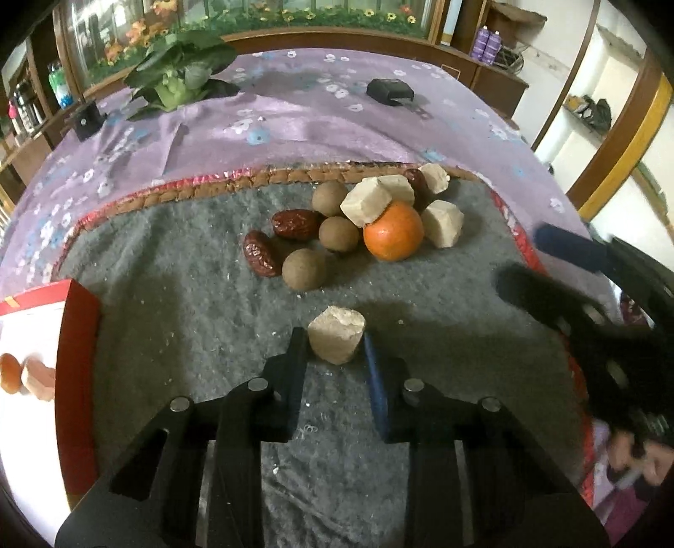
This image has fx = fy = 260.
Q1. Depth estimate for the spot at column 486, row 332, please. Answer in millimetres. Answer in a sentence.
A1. The z-distance from the camera to the spot at column 486, row 332 is 135 mm.

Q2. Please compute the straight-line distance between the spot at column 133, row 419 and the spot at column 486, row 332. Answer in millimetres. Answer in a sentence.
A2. The estimated distance from the spot at column 486, row 332 to the spot at column 133, row 419 is 208 mm.

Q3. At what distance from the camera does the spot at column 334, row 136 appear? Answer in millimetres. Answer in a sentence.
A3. The camera sees the spot at column 334, row 136 at a depth of 208 mm.

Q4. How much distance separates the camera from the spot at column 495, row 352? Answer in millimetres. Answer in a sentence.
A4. The z-distance from the camera to the spot at column 495, row 352 is 129 mm.

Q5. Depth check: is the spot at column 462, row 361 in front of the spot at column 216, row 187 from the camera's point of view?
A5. Yes.

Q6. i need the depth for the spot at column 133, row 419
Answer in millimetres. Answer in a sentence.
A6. Looking through the camera, the spot at column 133, row 419 is about 92 mm away.

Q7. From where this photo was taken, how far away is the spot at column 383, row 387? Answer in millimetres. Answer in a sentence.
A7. The camera is separated from the spot at column 383, row 387 by 80 mm.

